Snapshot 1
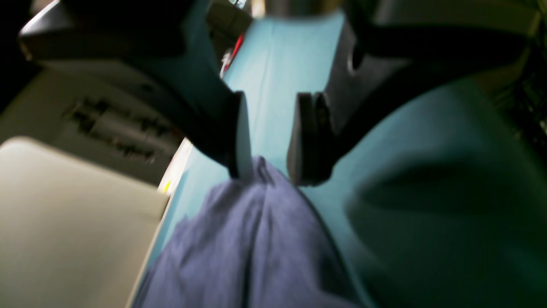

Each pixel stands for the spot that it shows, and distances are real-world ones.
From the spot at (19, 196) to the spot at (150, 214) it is 30 centimeters.
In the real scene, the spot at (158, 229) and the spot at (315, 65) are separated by 67 centimeters, point to point.
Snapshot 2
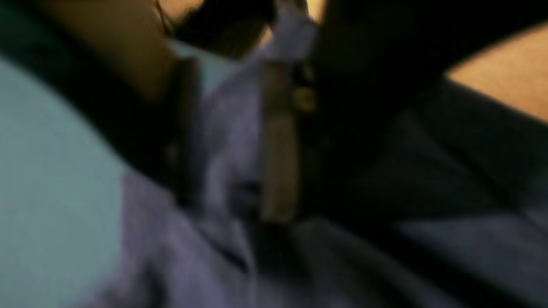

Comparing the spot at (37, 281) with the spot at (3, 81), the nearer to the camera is the spot at (37, 281).
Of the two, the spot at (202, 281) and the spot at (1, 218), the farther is the spot at (1, 218).
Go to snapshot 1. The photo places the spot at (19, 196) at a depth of 54 centimeters.
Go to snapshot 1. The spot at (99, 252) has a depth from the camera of 59 centimeters.
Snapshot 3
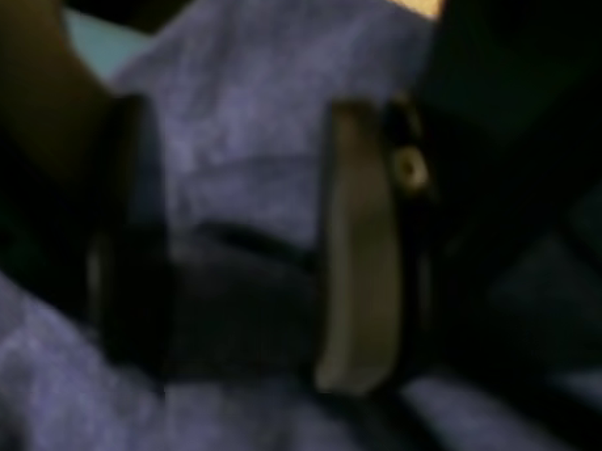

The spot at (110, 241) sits 8 centimeters from the camera.
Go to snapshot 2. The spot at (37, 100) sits 20 centimeters from the camera.
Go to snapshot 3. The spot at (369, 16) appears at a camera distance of 15 centimeters.
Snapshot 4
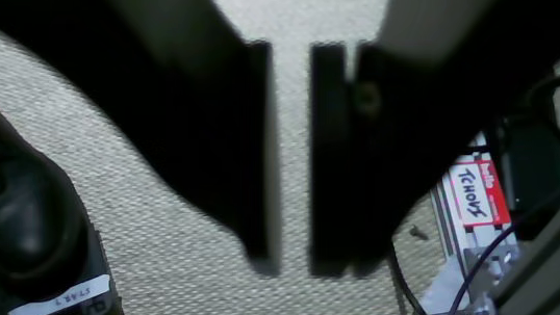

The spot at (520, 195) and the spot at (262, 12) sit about 44 centimeters from each other.
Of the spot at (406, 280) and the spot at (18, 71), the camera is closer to the spot at (406, 280).
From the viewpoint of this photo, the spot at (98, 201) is 67 centimeters away.
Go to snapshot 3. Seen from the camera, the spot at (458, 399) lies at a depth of 12 centimeters.
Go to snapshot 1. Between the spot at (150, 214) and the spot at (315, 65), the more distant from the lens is the spot at (150, 214).
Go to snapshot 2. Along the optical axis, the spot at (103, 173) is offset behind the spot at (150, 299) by 4 centimeters.
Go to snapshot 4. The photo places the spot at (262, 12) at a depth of 81 centimeters.
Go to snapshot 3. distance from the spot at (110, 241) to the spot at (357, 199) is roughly 3 centimeters
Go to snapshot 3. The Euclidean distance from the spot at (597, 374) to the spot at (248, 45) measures 9 centimeters.
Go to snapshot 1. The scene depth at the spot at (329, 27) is 23 centimeters.
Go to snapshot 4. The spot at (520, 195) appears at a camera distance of 59 centimeters.
